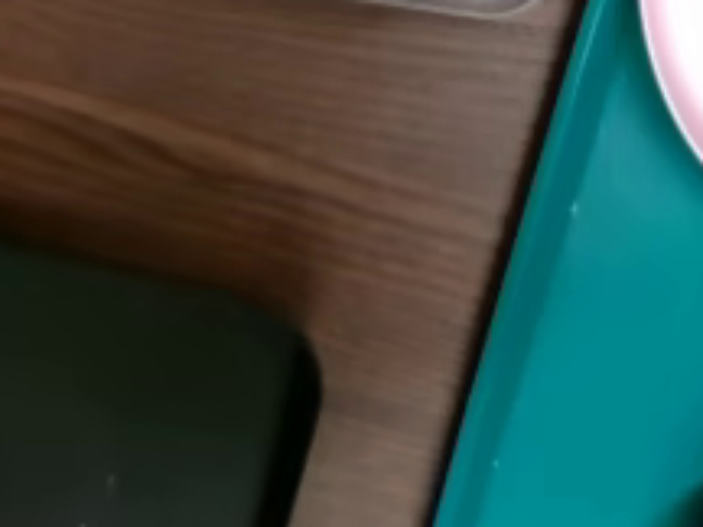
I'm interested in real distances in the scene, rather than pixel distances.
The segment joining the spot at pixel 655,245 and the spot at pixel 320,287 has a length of 108 mm.
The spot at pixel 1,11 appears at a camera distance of 329 mm.
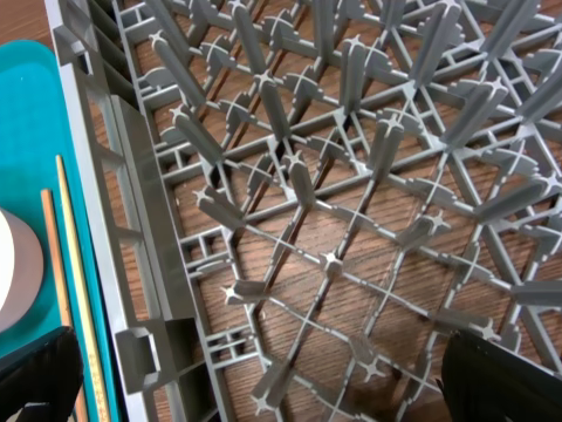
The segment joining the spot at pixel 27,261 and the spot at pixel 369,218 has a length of 248 mm.
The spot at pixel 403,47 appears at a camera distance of 286 mm.
